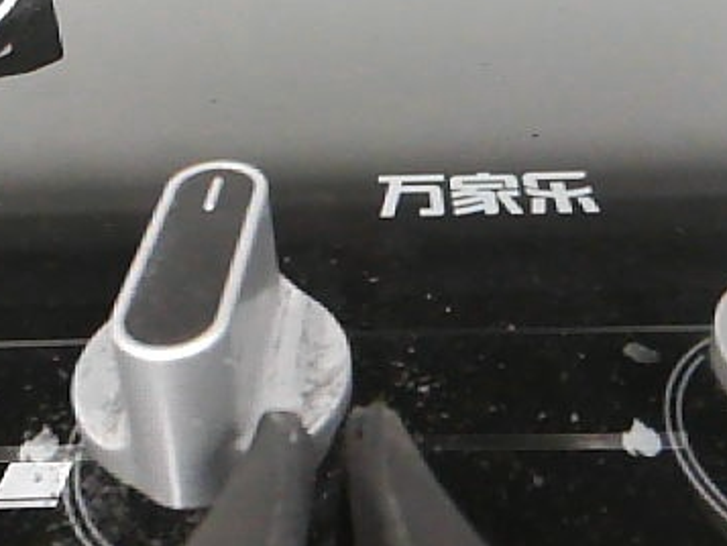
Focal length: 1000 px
> What's the range from the camera to the silver knob at [204, 331] in cm?
13.4 centimetres
> Estimate the distance between the camera and the spot at [424, 420]. I need it in cm.
17.3 centimetres
> What distance is the spot at [194, 180] from the camera at in cm?
15.9 centimetres
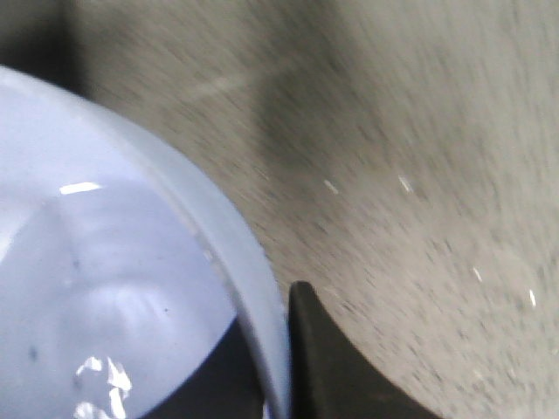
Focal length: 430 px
> What's the range from the camera to the spot at [266, 177] in cm?
23.1 centimetres
> Estimate the distance between the camera and the periwinkle bowl at [105, 289]. I need it in cm.
16.5 centimetres
> What distance is the spot at [105, 325] from the camera at in cm?
16.5 centimetres
